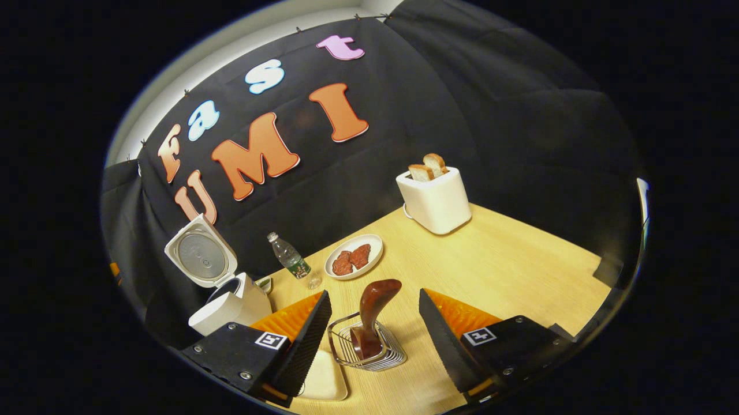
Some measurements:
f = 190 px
Q1. Please report the distance between the lens and the wooden table at (491, 259).
A1. The depth of the wooden table at (491, 259) is 30.1 centimeters.

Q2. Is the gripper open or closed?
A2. The gripper is open.

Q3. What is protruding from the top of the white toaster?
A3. Slices of bread.

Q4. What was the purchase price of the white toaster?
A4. The photo cannot show this.

Q5. Tell me the distance from the viewpoint to the cooker at (231, 302).
A5. Seen from the camera, the cooker at (231, 302) lies at a depth of 25.6 centimeters.

Q6. Tell me if the spot at (372, 306) is beyond 19 centimeters from the camera. Reply YES or NO.
A6. NO

Q7. From the camera's point of view, is the white toaster at (434, 196) more than 20 centimeters away? Reply YES or NO.
A7. YES

